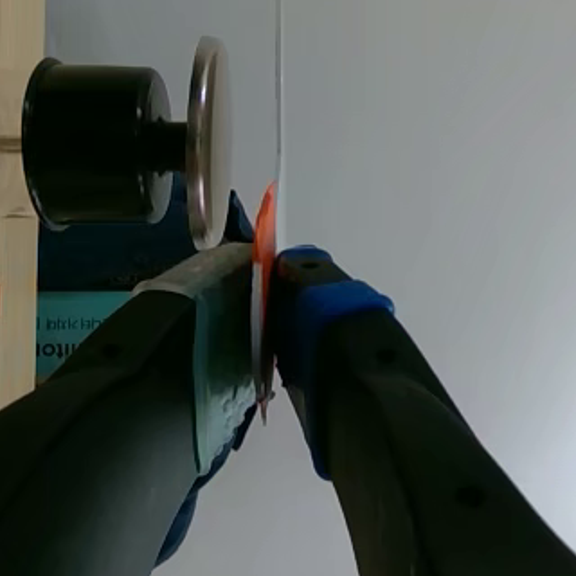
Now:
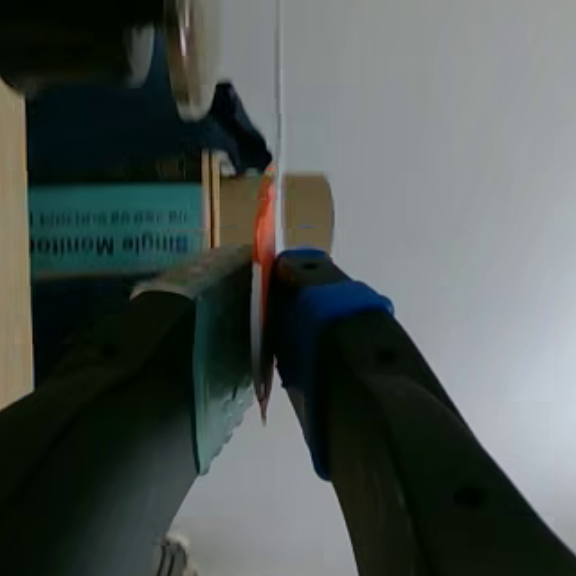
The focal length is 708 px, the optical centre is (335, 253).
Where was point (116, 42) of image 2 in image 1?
[140, 185]
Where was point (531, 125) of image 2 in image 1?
[525, 228]
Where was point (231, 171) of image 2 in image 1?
hidden
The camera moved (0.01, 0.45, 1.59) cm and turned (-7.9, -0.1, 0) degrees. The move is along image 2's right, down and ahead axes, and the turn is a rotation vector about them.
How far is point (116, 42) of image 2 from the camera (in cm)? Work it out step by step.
Match in image 1: (140, 185)
Lens distortion: small
Corrected for the turn = (140, 185) rotated by (7.9, 0.1, 0) degrees = (137, 85)
Disparity in y = 85 - 42 = 43 px
Pixels from centre = 85 - 253 = -168 px
Depth = (focal length * move down - pixels from centre * move ahead) / disparity = (708 * 0.45 - (-168) * 1.59) / 43 = (318.6 - (-267.12)) / 43 = 585.72 / 43 = 13.6 cm
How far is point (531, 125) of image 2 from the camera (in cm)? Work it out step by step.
Match in image 1: (525, 228)
Lens distortion: small
Corrected for the turn = (525, 228) rotated by (7.9, 0.1, 0) degrees = (529, 129)
Disparity in y = 129 - 125 = 4 px, too small to triangulate
Depth ≈ 105.3 cm
